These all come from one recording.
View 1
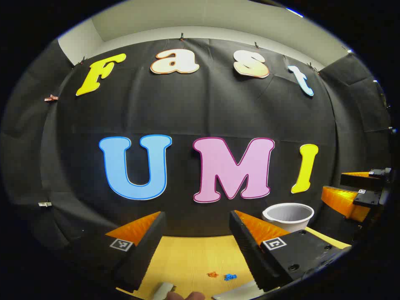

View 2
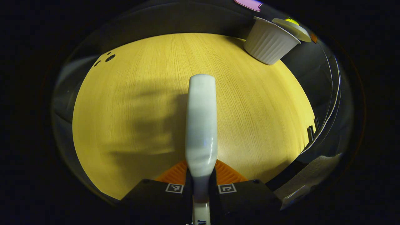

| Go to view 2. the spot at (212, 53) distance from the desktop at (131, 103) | 27.7 cm |
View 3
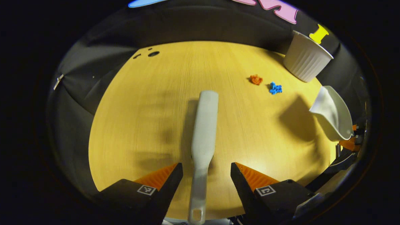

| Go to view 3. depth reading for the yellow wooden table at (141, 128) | 21.9 cm |
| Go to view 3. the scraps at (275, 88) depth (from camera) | 26.1 cm |
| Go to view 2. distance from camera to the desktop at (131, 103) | 17.3 cm |
